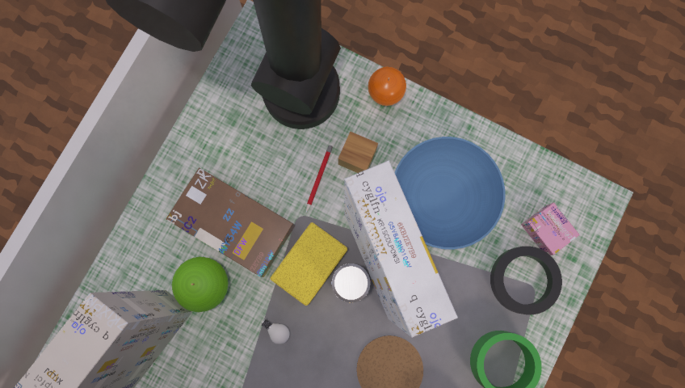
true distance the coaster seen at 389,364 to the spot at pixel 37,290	0.549 m
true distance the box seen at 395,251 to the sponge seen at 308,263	0.305 m
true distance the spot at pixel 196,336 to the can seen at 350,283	0.289 m
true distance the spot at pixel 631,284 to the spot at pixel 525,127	0.587 m
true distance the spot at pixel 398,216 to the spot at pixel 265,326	0.381 m
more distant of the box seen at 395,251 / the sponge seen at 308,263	the sponge
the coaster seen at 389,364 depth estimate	0.910 m
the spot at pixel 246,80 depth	0.986 m
